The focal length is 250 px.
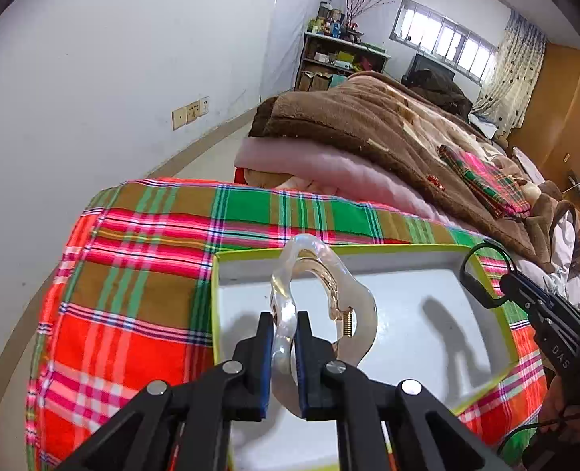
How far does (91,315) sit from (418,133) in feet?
2.669

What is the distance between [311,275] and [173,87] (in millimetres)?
983

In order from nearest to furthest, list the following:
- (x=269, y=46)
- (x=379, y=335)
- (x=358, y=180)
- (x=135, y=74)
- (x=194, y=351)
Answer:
(x=194, y=351), (x=379, y=335), (x=358, y=180), (x=135, y=74), (x=269, y=46)

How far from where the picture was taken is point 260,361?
0.246 ft

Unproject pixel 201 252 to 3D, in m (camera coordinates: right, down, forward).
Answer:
(-0.075, 0.014, 0.200)

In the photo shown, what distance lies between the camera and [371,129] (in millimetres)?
423

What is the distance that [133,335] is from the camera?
0.139 metres

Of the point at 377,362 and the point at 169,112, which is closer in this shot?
the point at 377,362

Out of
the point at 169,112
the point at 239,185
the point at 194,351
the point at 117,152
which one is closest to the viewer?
the point at 194,351

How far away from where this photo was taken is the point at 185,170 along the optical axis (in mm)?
1072

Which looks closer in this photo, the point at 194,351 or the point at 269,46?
the point at 194,351

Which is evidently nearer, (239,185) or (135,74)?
(239,185)

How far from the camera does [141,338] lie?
0.460 feet

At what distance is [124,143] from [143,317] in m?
0.822

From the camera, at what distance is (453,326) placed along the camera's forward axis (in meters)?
0.196

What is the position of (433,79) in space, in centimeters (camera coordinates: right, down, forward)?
(122.7, -136.6, 153.4)

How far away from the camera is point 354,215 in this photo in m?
0.264

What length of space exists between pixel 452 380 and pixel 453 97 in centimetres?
234.8

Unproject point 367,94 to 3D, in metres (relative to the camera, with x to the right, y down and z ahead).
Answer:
(0.229, -0.419, 0.614)

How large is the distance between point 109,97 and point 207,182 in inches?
26.26

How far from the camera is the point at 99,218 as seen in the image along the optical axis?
0.196 metres

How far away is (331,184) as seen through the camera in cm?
39.5

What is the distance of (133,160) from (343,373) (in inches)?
38.87
